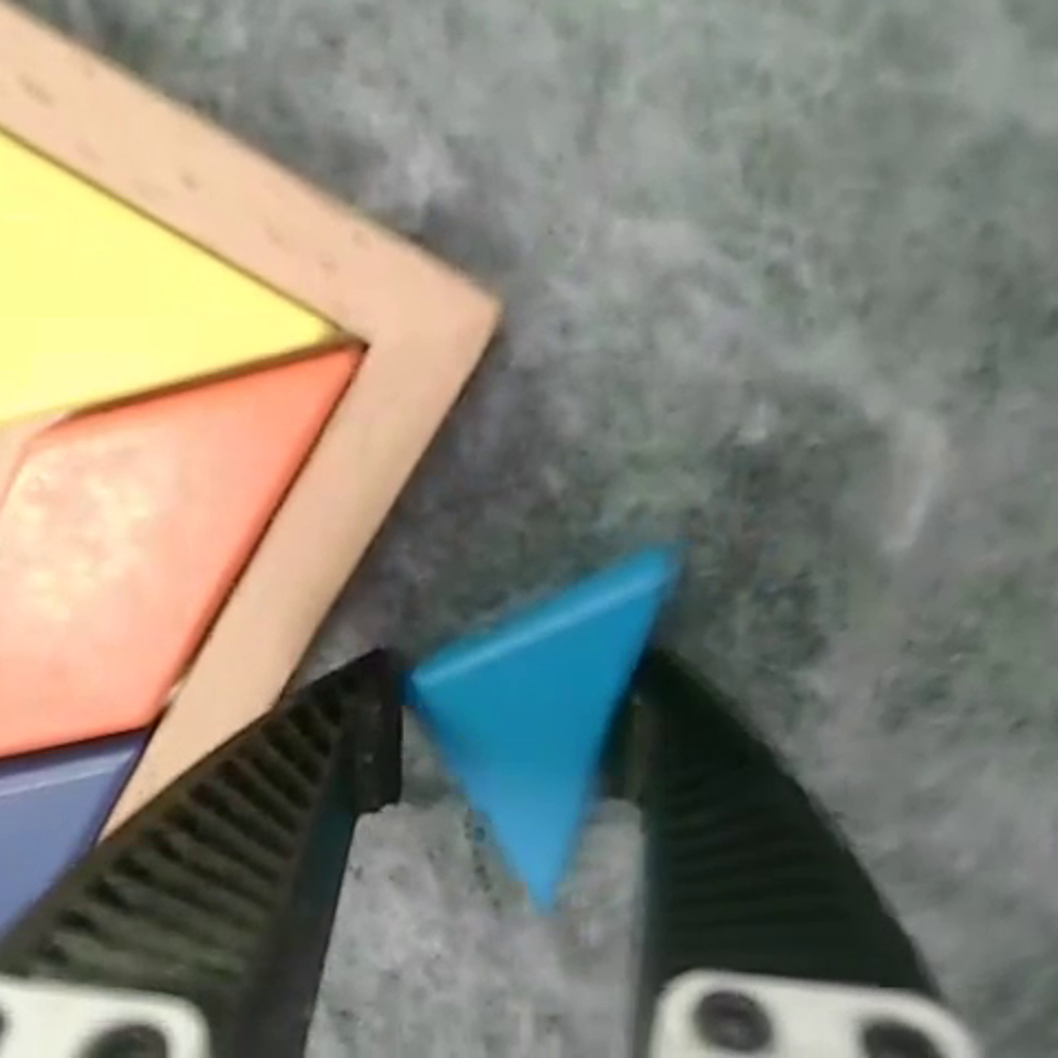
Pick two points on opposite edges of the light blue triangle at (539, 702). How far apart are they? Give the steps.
Real size ≈ 2.2 cm
Endpoints: (426, 659), (609, 729)
Size in the image = √((609 − 426)² + (729 − 659)²) = 196 px
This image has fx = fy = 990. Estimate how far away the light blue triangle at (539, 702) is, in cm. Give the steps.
Depth = focal length × real size / size in the image = 990 × 2.2 / 196 = 11.1 cm
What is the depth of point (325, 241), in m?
0.096
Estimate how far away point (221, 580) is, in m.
0.107
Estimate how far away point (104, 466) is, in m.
0.104
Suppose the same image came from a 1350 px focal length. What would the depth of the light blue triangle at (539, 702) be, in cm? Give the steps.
Depth = focal length × real size / size in the image = 1350 × 2.2 / 196 = 15.2 cm
